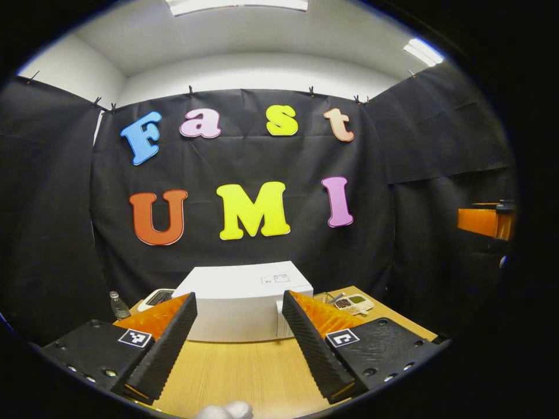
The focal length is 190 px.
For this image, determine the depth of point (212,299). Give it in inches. 15.7 in
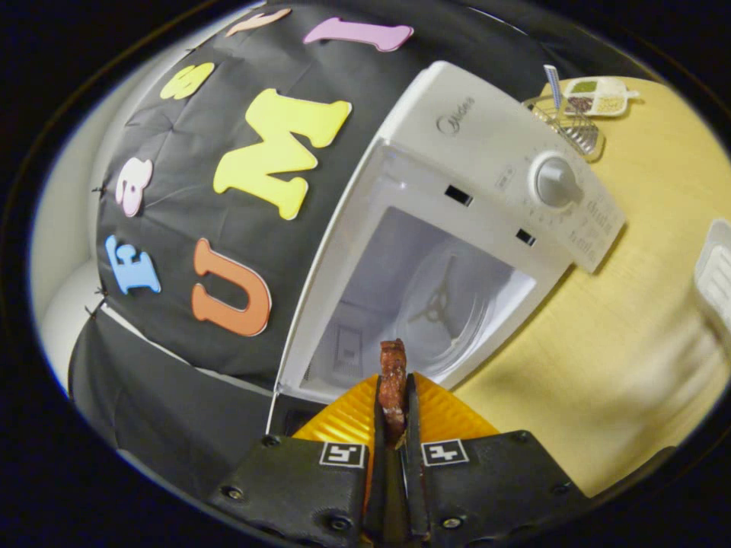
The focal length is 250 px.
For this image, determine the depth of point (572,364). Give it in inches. 6.0 in
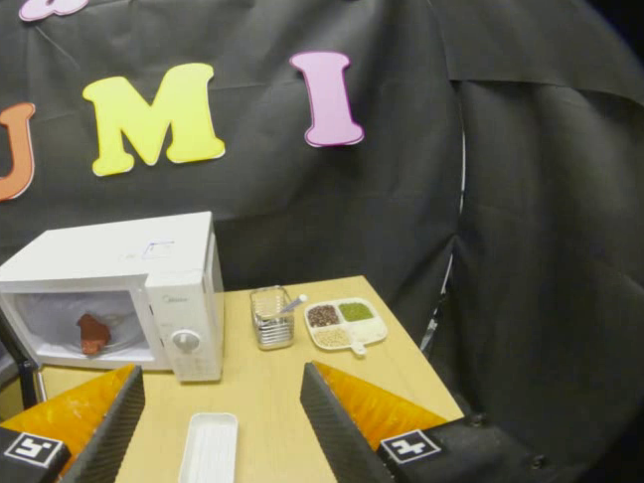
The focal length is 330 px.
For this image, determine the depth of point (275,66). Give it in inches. 28.0 in
